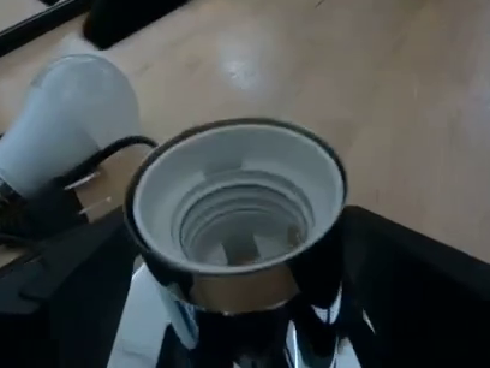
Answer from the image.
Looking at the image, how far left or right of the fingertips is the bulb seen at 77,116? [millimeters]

Left by 72 millimeters.

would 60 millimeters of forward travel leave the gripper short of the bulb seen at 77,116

Yes.

